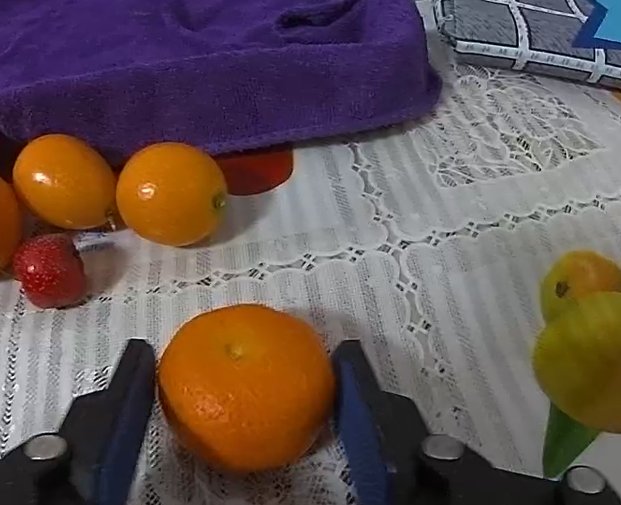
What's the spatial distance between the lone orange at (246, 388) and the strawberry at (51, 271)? Around 2.9 inches
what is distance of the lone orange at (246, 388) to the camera Around 3.9 inches
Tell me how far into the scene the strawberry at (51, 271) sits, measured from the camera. Around 5.2 inches
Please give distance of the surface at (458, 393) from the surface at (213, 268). Around 3.2 inches
